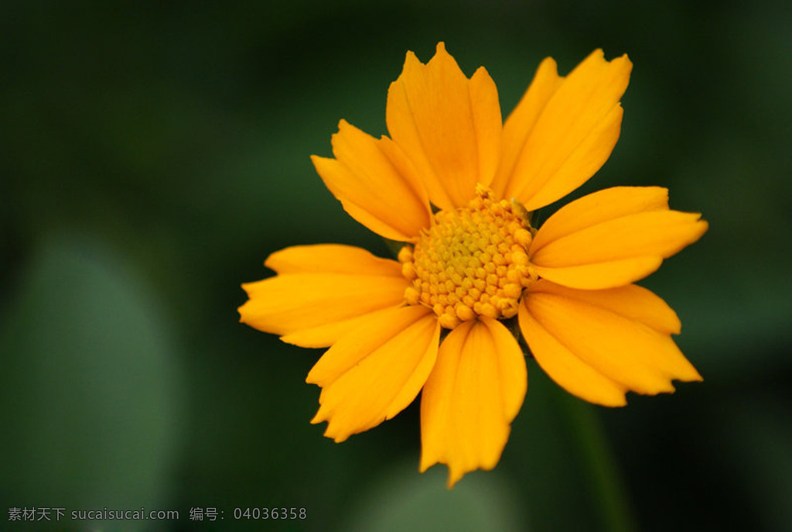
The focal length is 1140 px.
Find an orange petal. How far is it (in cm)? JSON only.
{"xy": [603, 340], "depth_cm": 9.5}
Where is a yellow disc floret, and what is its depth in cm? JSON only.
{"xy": [471, 261], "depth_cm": 10.5}
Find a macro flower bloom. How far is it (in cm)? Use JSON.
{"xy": [480, 262], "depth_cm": 10.5}
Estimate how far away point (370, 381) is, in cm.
10.0
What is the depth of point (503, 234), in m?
0.10
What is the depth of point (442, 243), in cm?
10.7
